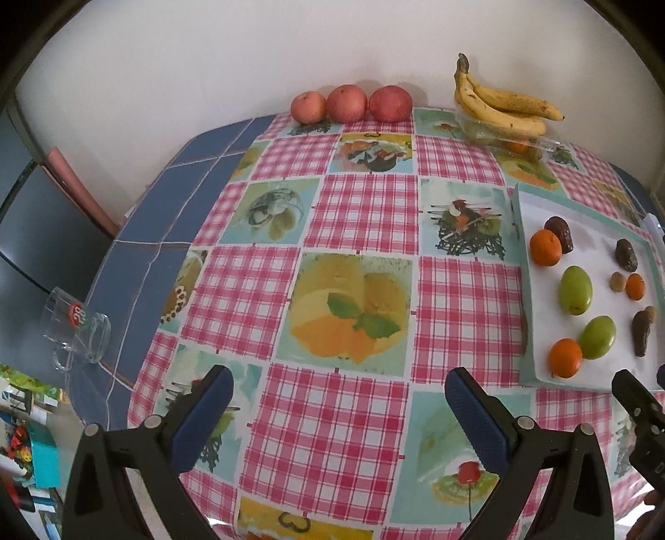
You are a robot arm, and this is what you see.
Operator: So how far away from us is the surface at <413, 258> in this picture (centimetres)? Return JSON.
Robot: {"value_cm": 24.4}
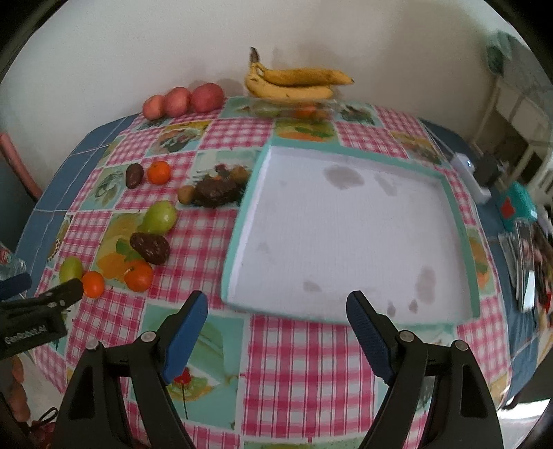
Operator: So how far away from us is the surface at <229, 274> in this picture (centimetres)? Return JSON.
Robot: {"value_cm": 19.0}
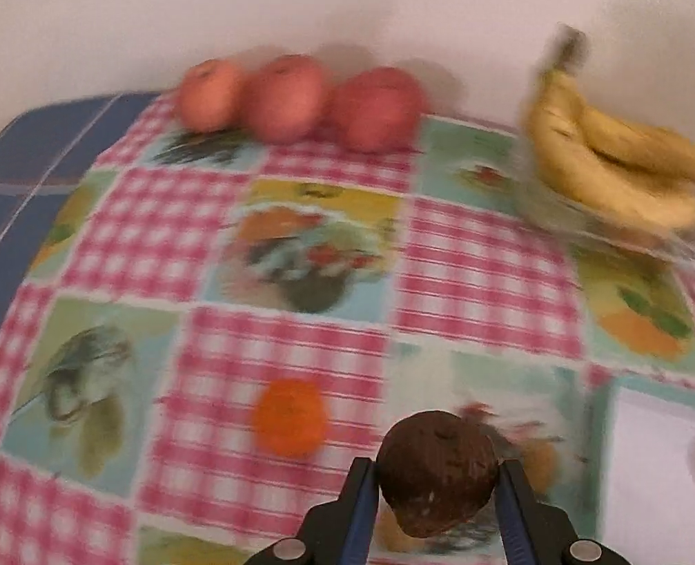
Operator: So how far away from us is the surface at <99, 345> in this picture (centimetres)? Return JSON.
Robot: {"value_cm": 23.6}
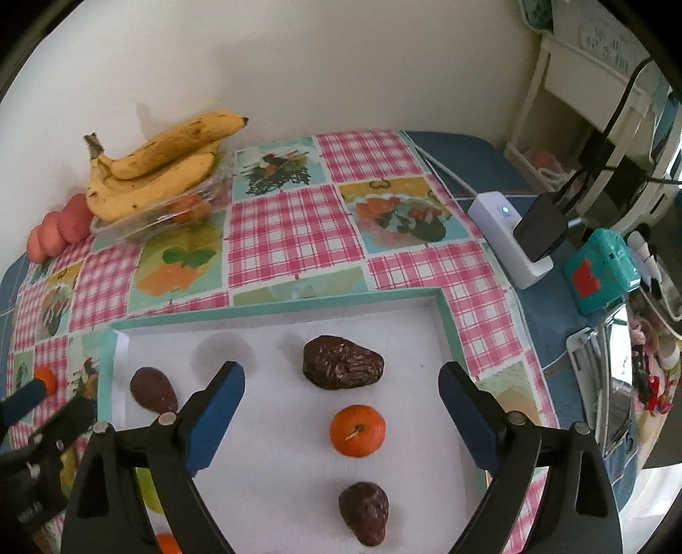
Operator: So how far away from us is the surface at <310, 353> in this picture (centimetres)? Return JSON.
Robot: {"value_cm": 16.3}
